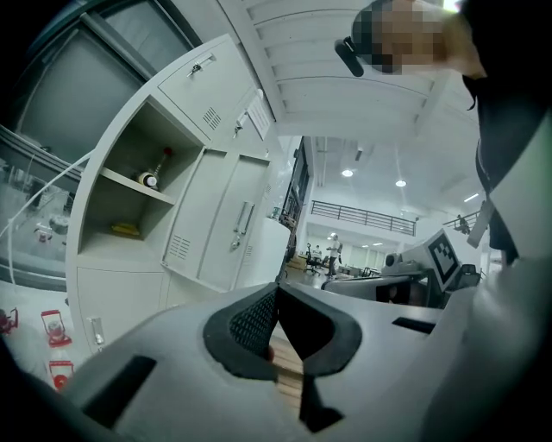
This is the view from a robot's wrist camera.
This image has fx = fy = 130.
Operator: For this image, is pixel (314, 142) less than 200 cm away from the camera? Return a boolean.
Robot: False
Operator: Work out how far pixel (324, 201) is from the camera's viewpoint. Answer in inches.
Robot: 208.0 in, roughly.
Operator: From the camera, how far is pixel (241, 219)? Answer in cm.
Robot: Around 35.9 cm.
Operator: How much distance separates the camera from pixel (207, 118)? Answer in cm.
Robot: Depth: 36.1 cm.
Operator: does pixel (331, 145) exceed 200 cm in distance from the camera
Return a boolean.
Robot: True
